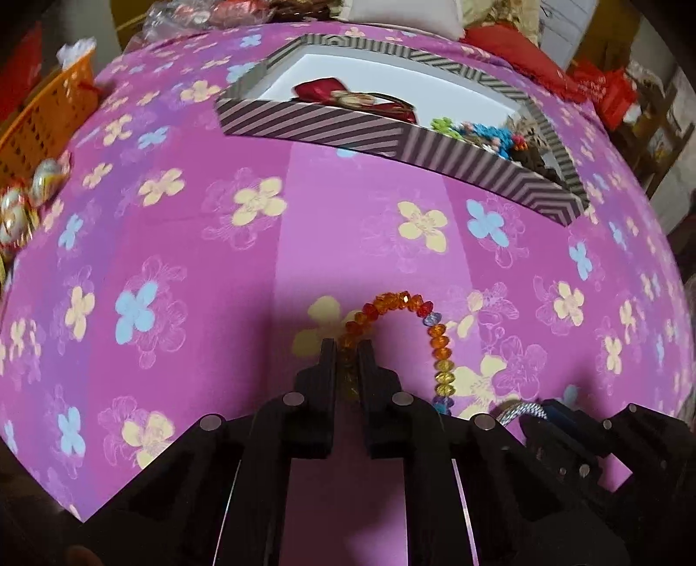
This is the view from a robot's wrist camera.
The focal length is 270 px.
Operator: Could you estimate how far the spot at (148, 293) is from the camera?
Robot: approximately 13.2cm
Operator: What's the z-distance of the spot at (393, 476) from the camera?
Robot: approximately 10.7cm
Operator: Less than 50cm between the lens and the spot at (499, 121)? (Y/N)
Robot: Y
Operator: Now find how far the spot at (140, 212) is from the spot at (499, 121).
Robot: approximately 38.6cm
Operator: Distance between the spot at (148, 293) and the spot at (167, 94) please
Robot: approximately 28.8cm
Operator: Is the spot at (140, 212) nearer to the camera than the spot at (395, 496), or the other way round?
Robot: the spot at (395, 496)
